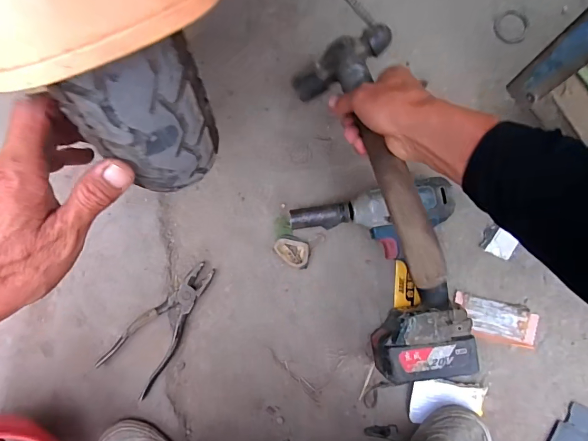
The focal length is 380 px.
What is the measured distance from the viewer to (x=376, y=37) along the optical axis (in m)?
0.43

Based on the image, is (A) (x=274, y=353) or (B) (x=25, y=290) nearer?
(B) (x=25, y=290)

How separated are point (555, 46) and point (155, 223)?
50.1 centimetres

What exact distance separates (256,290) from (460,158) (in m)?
0.32

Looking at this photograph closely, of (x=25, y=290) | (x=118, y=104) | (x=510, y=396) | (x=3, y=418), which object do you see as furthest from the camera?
(x=510, y=396)

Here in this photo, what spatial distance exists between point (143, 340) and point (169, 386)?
0.07 meters

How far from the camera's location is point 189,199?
533mm

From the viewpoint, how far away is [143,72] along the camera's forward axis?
202 millimetres

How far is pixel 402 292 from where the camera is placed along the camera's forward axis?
51.8 centimetres

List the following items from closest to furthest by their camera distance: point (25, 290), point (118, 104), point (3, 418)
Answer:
point (118, 104) → point (25, 290) → point (3, 418)

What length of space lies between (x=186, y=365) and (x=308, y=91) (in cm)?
40.1

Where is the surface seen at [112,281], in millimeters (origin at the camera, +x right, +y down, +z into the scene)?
(-251, 85, 509)

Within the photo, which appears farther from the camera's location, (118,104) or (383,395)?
(383,395)

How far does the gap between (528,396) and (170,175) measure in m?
0.54

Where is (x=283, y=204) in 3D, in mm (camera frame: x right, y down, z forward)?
(-16, -22, 533)

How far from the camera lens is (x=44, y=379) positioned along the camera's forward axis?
494mm

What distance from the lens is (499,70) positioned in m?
0.55

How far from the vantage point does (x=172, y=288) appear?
521 millimetres

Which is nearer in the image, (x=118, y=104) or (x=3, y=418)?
(x=118, y=104)

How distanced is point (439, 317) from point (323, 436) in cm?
22.7

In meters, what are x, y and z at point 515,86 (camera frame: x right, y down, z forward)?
(0.252, -0.153, 0.445)

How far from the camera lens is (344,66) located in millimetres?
439

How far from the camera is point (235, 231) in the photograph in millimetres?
529
